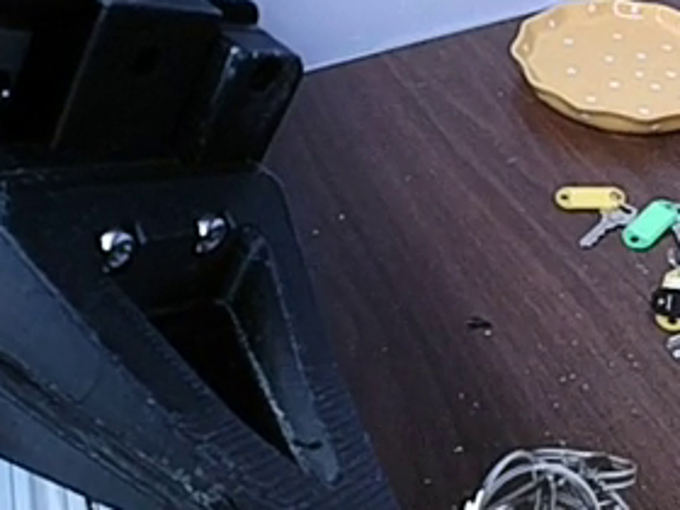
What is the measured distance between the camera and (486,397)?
1.471ft

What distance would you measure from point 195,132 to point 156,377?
0.167 feet

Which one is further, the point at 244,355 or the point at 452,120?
the point at 452,120

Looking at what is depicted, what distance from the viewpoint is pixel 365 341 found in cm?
48.5

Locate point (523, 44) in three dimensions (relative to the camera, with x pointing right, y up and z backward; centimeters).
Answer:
(15.8, 17.5, -67.6)

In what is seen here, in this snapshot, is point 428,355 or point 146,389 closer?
point 146,389

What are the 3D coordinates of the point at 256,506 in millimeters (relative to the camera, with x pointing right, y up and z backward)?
(-11, -35, -110)

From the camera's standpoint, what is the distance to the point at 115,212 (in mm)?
124

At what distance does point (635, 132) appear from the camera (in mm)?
603

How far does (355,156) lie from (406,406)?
230 millimetres

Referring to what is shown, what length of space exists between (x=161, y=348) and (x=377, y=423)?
33.9 cm

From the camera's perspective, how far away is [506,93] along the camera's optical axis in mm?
659

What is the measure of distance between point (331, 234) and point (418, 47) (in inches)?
10.00

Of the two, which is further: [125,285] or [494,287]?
[494,287]

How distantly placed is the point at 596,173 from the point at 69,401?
0.518 meters

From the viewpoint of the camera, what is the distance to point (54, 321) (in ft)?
0.361

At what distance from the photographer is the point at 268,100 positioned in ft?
0.494

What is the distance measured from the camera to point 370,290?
0.515 meters

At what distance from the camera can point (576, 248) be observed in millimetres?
524

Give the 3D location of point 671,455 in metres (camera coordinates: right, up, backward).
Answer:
(0.176, -0.107, -0.406)

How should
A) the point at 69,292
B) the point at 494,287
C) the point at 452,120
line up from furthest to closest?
the point at 452,120 > the point at 494,287 > the point at 69,292

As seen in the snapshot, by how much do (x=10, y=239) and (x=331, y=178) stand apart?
1.629ft

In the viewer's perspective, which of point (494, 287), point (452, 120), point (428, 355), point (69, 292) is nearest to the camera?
point (69, 292)
